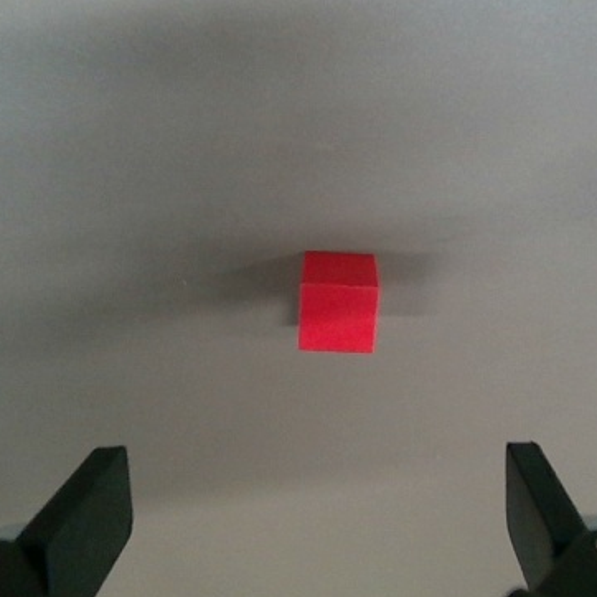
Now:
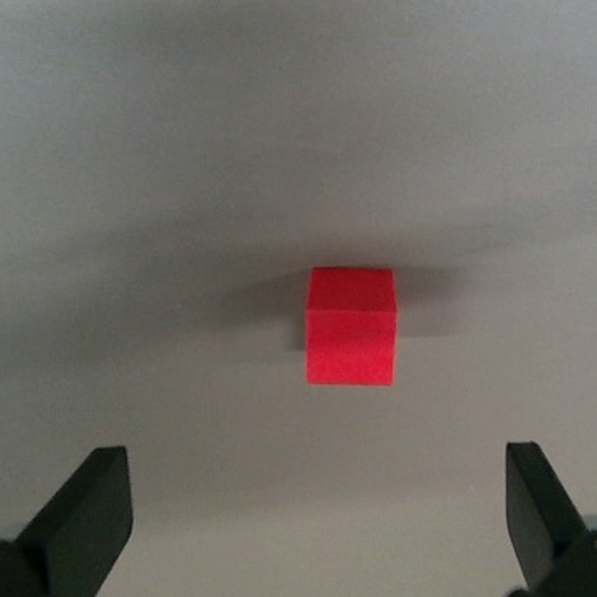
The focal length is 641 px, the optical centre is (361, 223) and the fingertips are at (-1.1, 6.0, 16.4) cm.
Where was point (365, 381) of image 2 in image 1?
[352, 349]
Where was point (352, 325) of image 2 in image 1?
[340, 299]
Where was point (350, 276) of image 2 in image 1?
[337, 259]
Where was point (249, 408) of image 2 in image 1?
[244, 379]
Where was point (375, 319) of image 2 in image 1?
[360, 293]
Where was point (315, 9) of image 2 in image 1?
[316, 27]
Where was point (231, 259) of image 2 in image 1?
[232, 242]
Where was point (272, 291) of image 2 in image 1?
[267, 270]
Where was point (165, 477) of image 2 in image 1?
[166, 451]
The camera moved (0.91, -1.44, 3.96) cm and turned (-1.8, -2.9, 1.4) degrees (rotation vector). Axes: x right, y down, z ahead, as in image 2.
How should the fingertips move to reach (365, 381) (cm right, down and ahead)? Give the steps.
Same point in image 1: (352, 349)
Lens distortion: small
With the camera's turn undone = (352, 349) rotated by (1.8, 2.9, -1.4) degrees = (387, 328)
Shift in y = 328 - 381 = -53 px
Pixels from centre = 328 - 223 = 105 px
Depth = (focal length × move down - pixels from centre × move ahead) / shift = (641 × (-1.44) - 105 × 3.96) / (-53) = (-923.04 - 415.8) / (-53) = -1338.84 / (-53) = 25.3 cm
Right of the camera = (x - centre x) × depth / focal length = (365 - 361) × 25.3 / 641 = 0.2 cm
Down from the camera = (y - centre y) × depth / focal length = (381 - 223) × 25.3 / 641 = 6.2 cm
From the fingertips = (right, down, depth) - fingertips = (0.2, 6.2, 25.3) - (-1.1, 6.0, 16.4) = (1.3, 0.2, 8.9) cm
Between the fingers? no
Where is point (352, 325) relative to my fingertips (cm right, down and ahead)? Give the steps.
Same point in image 1: (340, 299)
Lens distortion: small
With the camera's turn undone = (340, 299) rotated by (1.8, 2.9, -1.4) degrees = (374, 279)
Shift in y = 279 - 325 = -46 px
Pixels from centre = 279 - 223 = 56 px
Depth = (focal length × move down - pixels from centre × move ahead) / shift = (641 × (-1.44) - 56 × 3.96) / (-46) = (-923.04 - 221.76) / (-46) = -1144.8 / (-46) = 24.9 cm
Right of the camera = (x - centre x) × depth / focal length = (352 - 361) × 24.9 / 641 = -0.3 cm
Down from the camera = (y - centre y) × depth / focal length = (325 - 223) × 24.9 / 641 = 4.0 cm
From the fingertips = (right, down, depth) - fingertips = (-0.3, 4.0, 24.9) - (-1.1, 6.0, 16.4) = (0.8, -2.0, 8.5) cm
Between the fingers? no
